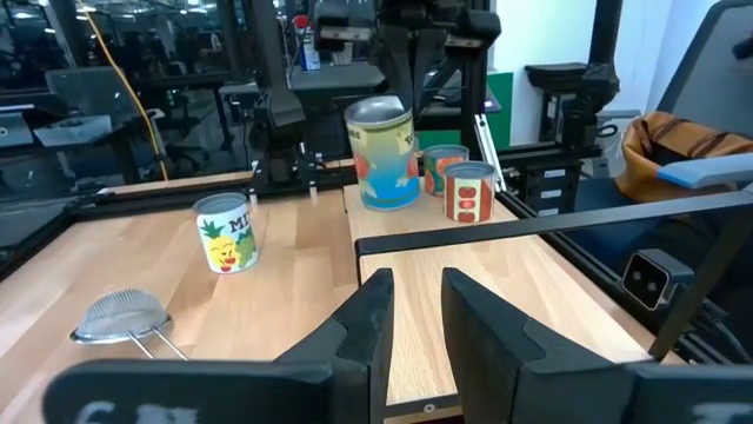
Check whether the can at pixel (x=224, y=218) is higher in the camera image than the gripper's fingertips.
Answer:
yes
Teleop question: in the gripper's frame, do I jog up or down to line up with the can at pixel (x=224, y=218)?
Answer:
down
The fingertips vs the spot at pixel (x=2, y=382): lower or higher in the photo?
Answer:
higher
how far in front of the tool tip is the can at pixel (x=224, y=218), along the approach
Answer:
32.7 cm
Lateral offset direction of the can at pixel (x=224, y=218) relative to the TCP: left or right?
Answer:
left
